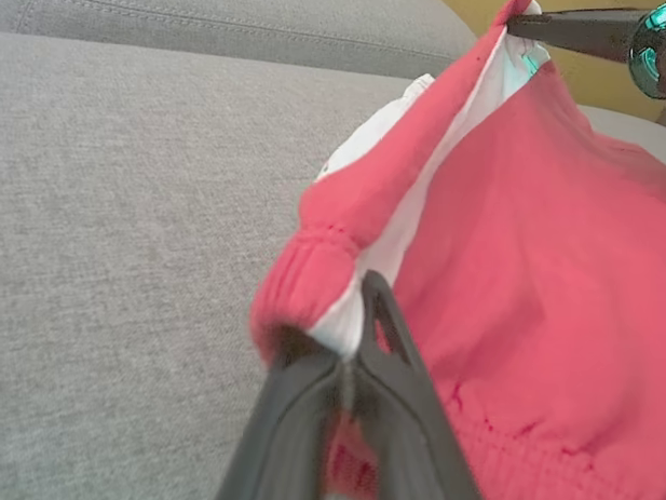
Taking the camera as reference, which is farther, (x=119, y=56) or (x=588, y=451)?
(x=119, y=56)

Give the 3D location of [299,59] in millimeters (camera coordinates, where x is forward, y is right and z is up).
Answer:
(485, -30, 175)

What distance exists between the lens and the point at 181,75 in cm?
25.8

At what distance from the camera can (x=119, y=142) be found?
20.0cm

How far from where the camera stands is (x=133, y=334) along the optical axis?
0.468ft

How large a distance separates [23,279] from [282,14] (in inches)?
15.59

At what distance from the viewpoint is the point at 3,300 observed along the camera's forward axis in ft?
0.450

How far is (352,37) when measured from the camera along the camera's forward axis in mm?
509

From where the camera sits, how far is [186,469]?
0.123 meters

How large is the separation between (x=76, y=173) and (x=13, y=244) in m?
0.038

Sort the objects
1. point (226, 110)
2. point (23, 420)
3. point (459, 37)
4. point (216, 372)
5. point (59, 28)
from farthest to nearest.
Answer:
point (459, 37) → point (59, 28) → point (226, 110) → point (216, 372) → point (23, 420)

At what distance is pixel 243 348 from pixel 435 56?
503mm

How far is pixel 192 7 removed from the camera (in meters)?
0.427

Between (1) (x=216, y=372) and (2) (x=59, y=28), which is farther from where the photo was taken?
(2) (x=59, y=28)

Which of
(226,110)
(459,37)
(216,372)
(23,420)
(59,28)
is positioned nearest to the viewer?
(23,420)

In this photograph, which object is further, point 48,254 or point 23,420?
point 48,254

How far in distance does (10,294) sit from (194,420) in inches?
2.35

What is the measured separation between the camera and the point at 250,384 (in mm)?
144

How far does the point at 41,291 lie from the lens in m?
0.142

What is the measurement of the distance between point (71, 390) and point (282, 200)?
105mm

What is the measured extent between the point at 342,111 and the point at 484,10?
543mm

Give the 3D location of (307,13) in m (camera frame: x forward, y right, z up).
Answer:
(0.487, -0.023, 0.219)

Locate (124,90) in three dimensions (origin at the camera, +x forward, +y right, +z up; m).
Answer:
(0.229, -0.090, 0.069)
